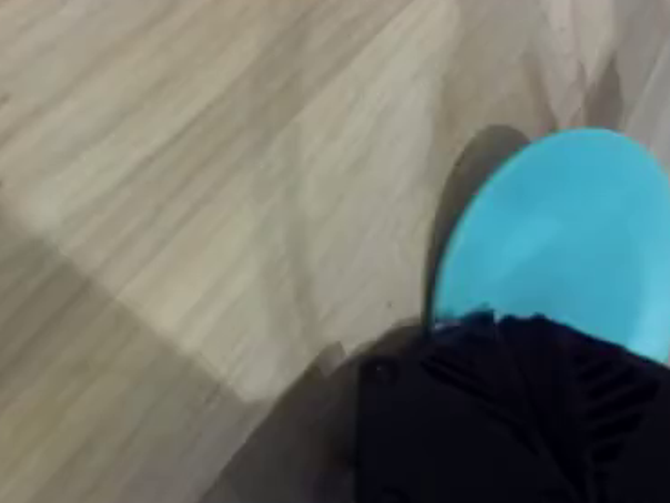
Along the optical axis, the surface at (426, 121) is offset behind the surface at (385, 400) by 3.8 centimetres.
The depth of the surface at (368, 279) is 17.2 centimetres.
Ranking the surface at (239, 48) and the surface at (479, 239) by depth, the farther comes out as the surface at (479, 239).
